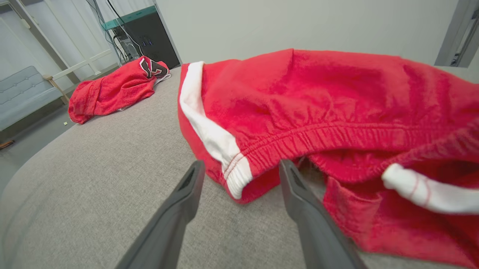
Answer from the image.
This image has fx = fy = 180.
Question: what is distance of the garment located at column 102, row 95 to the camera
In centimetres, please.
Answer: Roughly 34.3 cm from the viewpoint.

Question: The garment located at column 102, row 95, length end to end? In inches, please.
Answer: It measures roughly 8.3 in.

